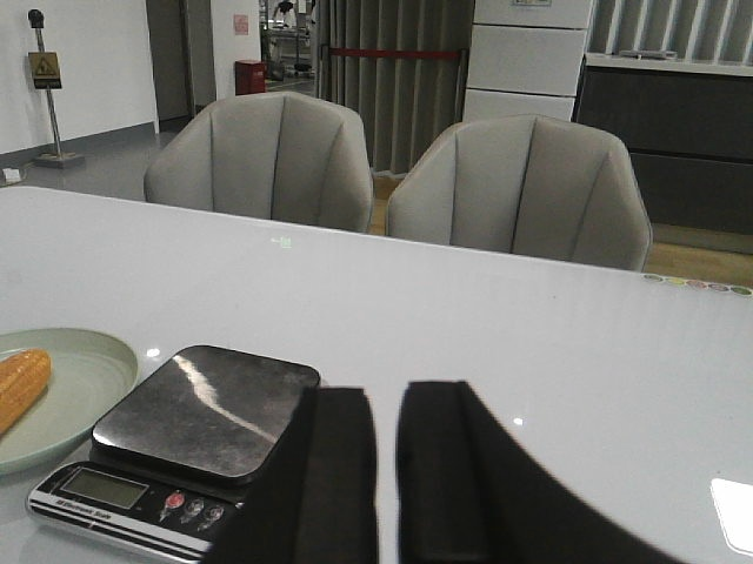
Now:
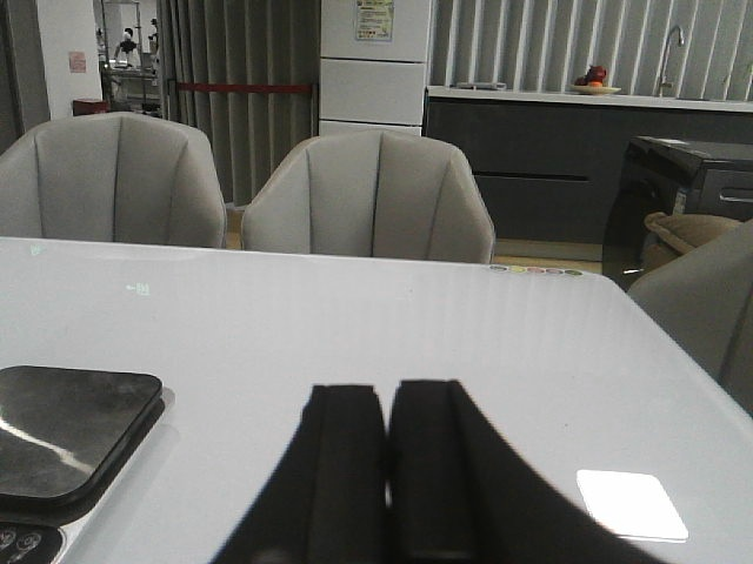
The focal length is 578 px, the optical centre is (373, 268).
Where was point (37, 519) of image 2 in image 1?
[219, 493]
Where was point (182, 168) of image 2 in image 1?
[336, 150]
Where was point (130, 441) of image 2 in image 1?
hidden
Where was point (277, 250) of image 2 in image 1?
[418, 234]
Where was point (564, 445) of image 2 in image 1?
[712, 494]
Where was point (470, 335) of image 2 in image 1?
[616, 354]
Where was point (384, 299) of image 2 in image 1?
[526, 303]
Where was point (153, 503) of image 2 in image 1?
hidden
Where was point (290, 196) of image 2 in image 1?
[435, 181]
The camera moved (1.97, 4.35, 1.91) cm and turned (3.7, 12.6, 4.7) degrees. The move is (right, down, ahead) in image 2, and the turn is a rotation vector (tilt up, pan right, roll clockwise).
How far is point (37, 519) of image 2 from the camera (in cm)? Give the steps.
Same point in image 1: (219, 493)
Lens distortion: small
With the camera's turn undone = (219, 493) rotated by (-3.7, -12.6, -4.7) degrees = (89, 578)
Parallax in y = 578 - 519 = 59 px
Pixels from centre = 578 - 268 = 310 px
Depth = (focal length × move down - pixels from centre × move ahead) / parallax = (578 × 4.35 - 310 × 1.91) / 59 = (2514.3 - 592.1) / 59 = 1922.2 / 59 = 32.6 cm
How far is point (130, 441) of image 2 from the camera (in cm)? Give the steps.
Same point in image 1: hidden, so can't triangulate
Depth by eye ≈ 39.0 cm
